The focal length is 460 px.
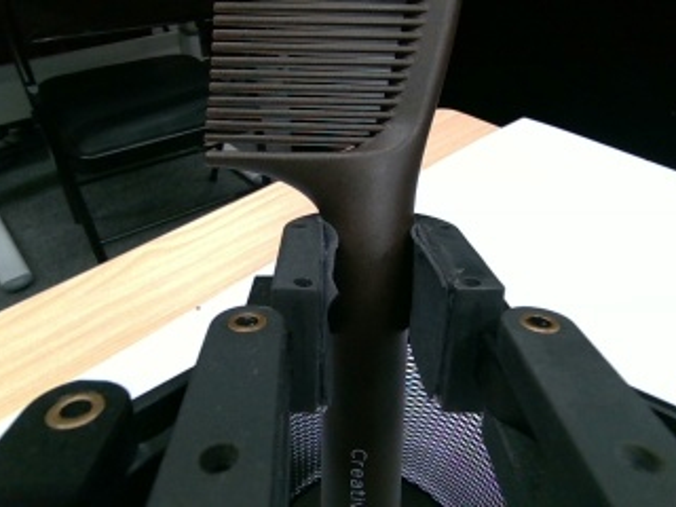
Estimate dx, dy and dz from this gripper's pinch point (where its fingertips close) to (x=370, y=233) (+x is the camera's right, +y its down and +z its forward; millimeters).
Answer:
(-2, -6, -12)

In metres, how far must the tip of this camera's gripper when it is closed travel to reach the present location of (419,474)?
0.120

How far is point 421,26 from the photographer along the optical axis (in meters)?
0.096

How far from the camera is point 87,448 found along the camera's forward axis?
0.054 m

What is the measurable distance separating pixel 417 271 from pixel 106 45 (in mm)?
1531

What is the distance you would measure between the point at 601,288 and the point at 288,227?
26.8 cm

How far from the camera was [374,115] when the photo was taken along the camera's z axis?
9.9 cm

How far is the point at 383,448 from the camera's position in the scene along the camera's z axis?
0.366 feet

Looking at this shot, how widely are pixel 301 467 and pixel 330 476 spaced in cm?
7.3

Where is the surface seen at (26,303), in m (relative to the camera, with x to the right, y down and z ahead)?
(-0.202, 0.032, 0.295)

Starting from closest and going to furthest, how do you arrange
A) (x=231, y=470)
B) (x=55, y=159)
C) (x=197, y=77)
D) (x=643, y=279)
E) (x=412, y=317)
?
(x=231, y=470) < (x=412, y=317) < (x=643, y=279) < (x=55, y=159) < (x=197, y=77)

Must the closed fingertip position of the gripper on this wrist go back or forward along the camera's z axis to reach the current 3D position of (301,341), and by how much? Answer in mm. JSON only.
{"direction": "back", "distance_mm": 32}

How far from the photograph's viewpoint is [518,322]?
0.074 meters

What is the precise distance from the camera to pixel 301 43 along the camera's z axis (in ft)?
0.319

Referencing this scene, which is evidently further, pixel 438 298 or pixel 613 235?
pixel 613 235

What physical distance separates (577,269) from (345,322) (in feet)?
0.856

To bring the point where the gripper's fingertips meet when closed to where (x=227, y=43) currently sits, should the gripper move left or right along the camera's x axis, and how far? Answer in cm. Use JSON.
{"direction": "left", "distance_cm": 3.3}

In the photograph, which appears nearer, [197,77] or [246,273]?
[246,273]

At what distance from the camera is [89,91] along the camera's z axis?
100.6 centimetres

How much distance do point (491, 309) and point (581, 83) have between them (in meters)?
1.134

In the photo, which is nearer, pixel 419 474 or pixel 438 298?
pixel 438 298

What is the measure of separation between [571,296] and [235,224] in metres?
0.245

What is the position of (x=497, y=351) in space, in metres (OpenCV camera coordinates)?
(0.026, 0.016, 0.075)

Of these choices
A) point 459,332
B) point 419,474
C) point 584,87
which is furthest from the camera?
point 584,87

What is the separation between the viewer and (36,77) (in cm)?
114.9

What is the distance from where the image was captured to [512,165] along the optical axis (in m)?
0.407

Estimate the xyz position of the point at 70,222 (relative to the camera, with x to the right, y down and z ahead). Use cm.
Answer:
(-78.6, -9.0, 133.9)
